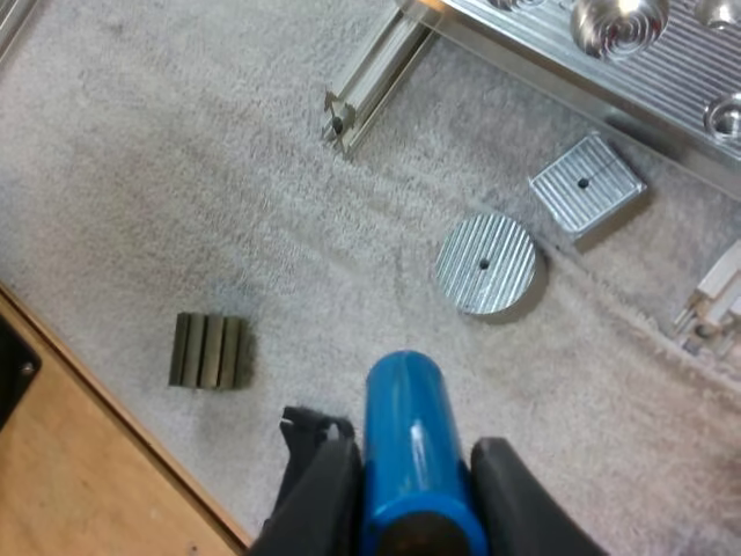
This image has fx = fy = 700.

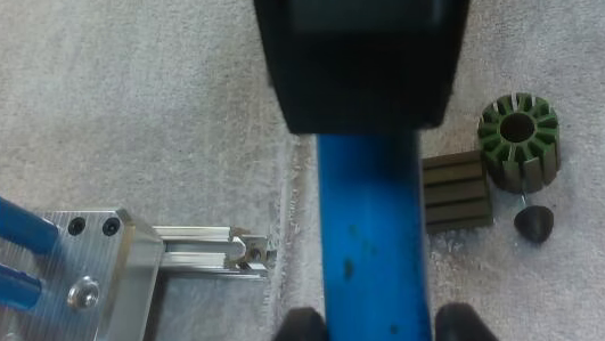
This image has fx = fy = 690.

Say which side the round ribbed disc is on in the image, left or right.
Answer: Right
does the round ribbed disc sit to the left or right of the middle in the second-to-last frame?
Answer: Right
